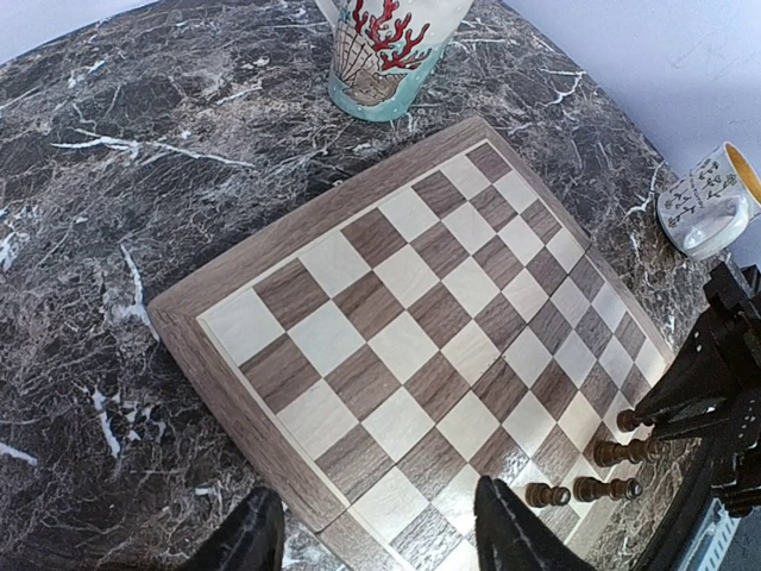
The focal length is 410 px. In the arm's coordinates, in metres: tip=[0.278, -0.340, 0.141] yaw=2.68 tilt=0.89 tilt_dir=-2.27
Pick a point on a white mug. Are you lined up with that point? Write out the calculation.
White mug: at (711, 205)
Spot straight below the gripper: (319, 485)
Gap right in the image: about 0.374 m
Gap up in the image: about 0.215 m
Image right, in the arm's axes = (cos(yaw), sin(yaw)) = (cos(2.68), sin(2.68)) = (-0.895, 0.445)
Image up, in the arm's axes = (-sin(yaw), cos(yaw)) = (-0.445, -0.895)
Move = gap right * image right + gap up * image up = 0.374 * (-0.895, 0.445) + 0.215 * (-0.445, -0.895) = (-0.430, -0.026) m
New position = tip + move = (0.278, -0.340) + (-0.430, -0.026) = (-0.152, -0.366) m
Length of the move = sqrt((-0.430)^2 + (-0.026)^2) = 0.431 m
Lined up (within 0.02 m)? 0.431 >= 0.02, so no
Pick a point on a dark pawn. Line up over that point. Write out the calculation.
Dark pawn: at (540, 496)
Spot straight below the gripper: (319, 485)
Gap right in the image: about 0.122 m
Gap up in the image: about -0.015 m
Image right, in the arm's axes = (cos(yaw), sin(yaw)) = (cos(2.68), sin(2.68)) = (-0.895, 0.445)
Image up, in the arm's axes = (-sin(yaw), cos(yaw)) = (-0.445, -0.895)
Move = gap right * image right + gap up * image up = 0.122 * (-0.895, 0.445) + (-0.015) * (-0.445, -0.895) = (-0.103, 0.068) m
New position = tip + move = (0.278, -0.340) + (-0.103, 0.068) = (0.175, -0.272) m
Length of the move = sqrt((-0.103)^2 + 0.068^2) = 0.123 m
Lined up before moving (within 0.02 m)? 0.123 >= 0.02, so no
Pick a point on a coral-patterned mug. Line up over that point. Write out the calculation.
Coral-patterned mug: at (389, 42)
Spot straight below the gripper: (319, 485)
Gap right in the image: about 0.023 m
Gap up in the image: about 0.261 m
Image right, in the arm's axes = (cos(yaw), sin(yaw)) = (cos(2.68), sin(2.68)) = (-0.895, 0.445)
Image up, in the arm's axes = (-sin(yaw), cos(yaw)) = (-0.445, -0.895)
Move = gap right * image right + gap up * image up = 0.023 * (-0.895, 0.445) + 0.261 * (-0.445, -0.895) = (-0.137, -0.223) m
New position = tip + move = (0.278, -0.340) + (-0.137, -0.223) = (0.141, -0.563) m
Length of the move = sqrt((-0.137)^2 + (-0.223)^2) = 0.262 m
Lined up before moving (within 0.02 m)? 0.262 >= 0.02, so no
